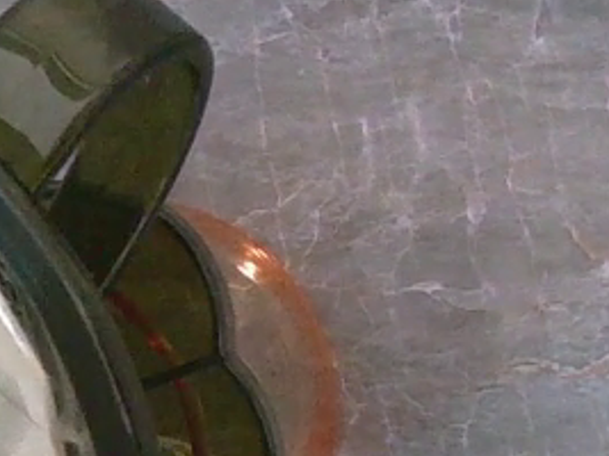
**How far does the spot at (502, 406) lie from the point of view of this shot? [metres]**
0.225 meters

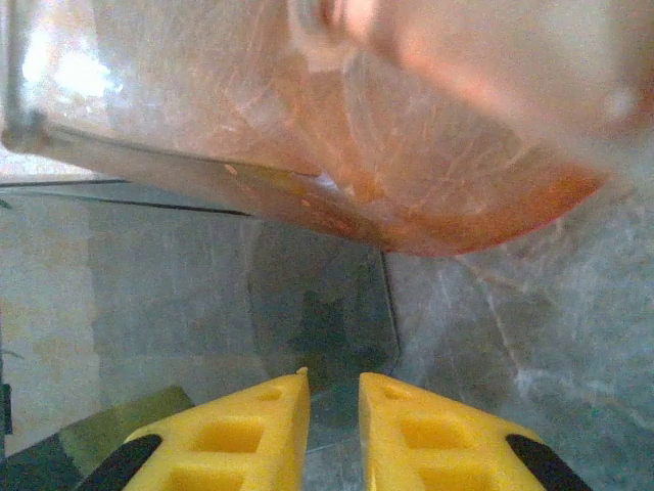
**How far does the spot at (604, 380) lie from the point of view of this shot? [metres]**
0.077 meters

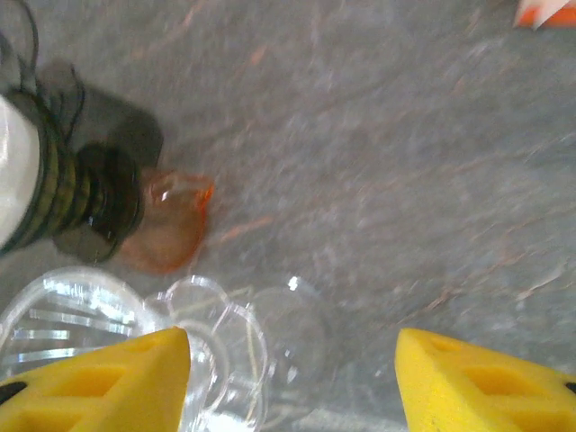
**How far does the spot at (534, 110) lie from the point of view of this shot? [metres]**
0.254 meters

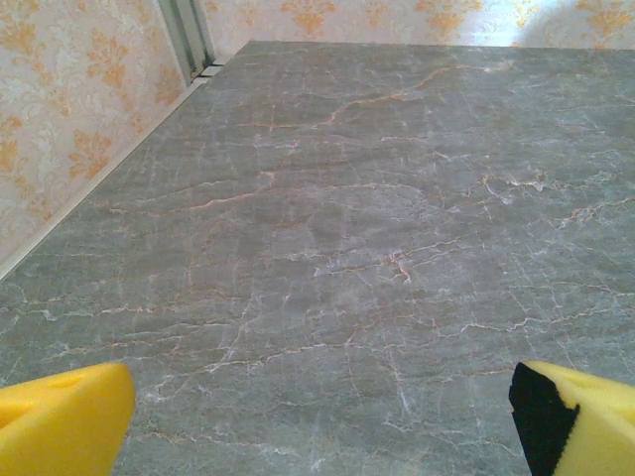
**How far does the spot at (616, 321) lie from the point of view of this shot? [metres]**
0.176 meters

